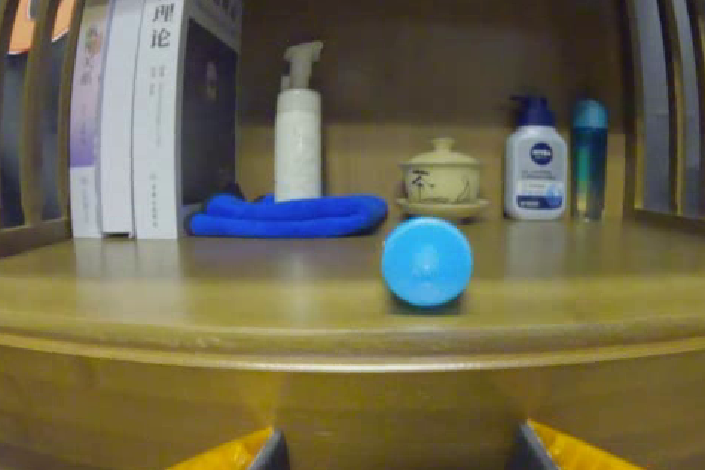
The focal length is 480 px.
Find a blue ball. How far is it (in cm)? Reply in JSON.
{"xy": [427, 250], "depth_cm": 16.2}
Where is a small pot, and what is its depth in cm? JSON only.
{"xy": [440, 171], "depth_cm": 39.9}
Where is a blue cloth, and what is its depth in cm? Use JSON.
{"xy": [329, 216], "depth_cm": 33.8}
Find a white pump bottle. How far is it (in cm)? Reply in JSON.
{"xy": [296, 112], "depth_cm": 41.0}
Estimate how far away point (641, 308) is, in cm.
15.4
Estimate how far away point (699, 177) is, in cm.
34.7
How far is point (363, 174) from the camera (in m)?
0.470
